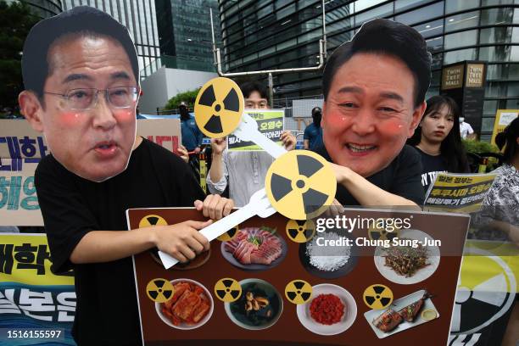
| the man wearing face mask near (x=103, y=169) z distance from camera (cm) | 99 |
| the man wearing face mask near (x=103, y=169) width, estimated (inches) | 17 |
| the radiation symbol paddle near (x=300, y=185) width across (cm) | 20 |
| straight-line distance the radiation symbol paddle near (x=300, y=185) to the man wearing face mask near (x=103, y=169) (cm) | 61 |
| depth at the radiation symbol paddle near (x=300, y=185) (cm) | 88 |
